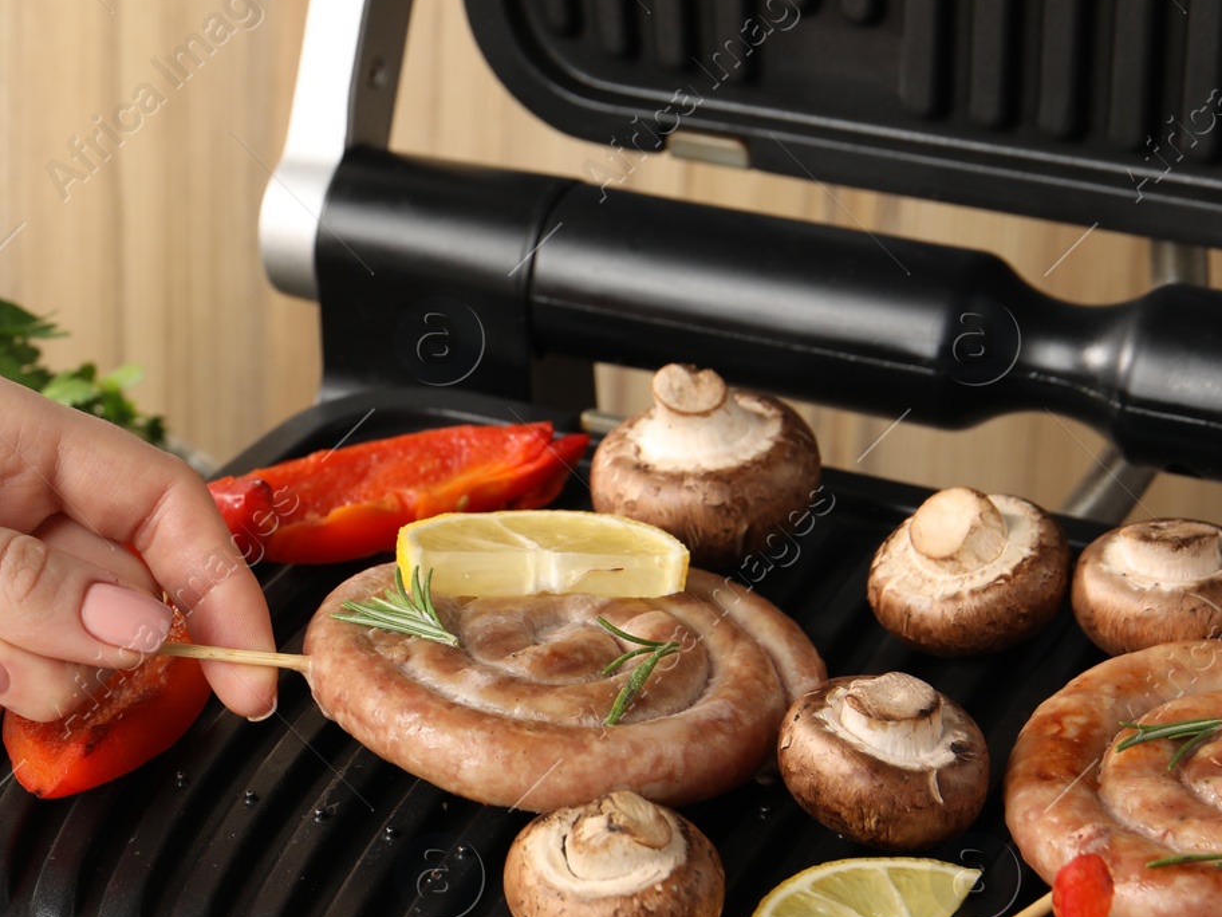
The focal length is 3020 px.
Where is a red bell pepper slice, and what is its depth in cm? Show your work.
Pixel: (395, 487)
Opposite edges: (228, 520), (584, 448)
Span in pixels = √((584 − 228)² + (520 − 448)²) = 363 px
True span ≈ 9.1 cm
Depth = focal length × true span ÷ span in pixels = 3020 × 9.1 ÷ 363 = 75.7 cm
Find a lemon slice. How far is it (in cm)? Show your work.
Pixel: (543, 555)
Opposite edges: (395, 548), (689, 559)
Span in pixels = √((689 − 395)² + (559 − 548)²) = 294 px
True span ≈ 6.8 cm
Depth = focal length × true span ÷ span in pixels = 3020 × 6.8 ÷ 294 = 69.9 cm
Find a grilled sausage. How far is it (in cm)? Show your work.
Pixel: (567, 691)
Opposite edges: (314, 691), (824, 677)
Span in pixels = √((824 − 314)² + (691 − 677)²) = 510 px
True span ≈ 11.1 cm
Depth = focal length × true span ÷ span in pixels = 3020 × 11.1 ÷ 510 = 65.7 cm
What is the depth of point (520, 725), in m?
0.646
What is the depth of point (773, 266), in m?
0.791
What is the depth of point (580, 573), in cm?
69.4
